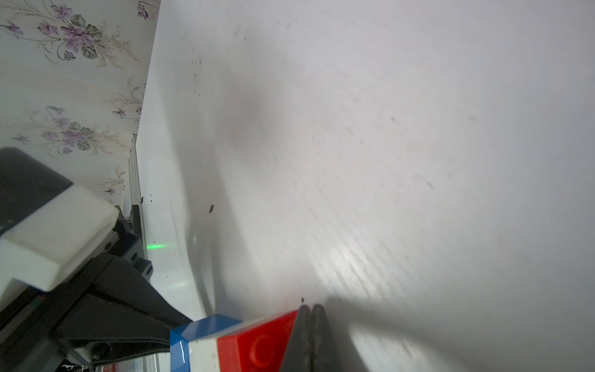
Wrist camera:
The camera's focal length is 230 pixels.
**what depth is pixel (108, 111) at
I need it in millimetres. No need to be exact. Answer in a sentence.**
Its depth is about 539 mm.

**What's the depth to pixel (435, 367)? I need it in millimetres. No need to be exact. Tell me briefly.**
62 mm, roughly.

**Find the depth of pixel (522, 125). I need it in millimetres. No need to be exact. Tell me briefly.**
Maybe 50 mm.

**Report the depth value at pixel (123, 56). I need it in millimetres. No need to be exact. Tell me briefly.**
Somewhere near 492 mm.

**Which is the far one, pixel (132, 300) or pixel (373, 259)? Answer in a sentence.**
It's pixel (132, 300).

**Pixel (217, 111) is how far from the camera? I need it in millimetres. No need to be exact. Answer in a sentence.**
That's 182 mm.

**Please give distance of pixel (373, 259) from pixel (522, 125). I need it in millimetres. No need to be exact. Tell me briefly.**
About 51 mm.

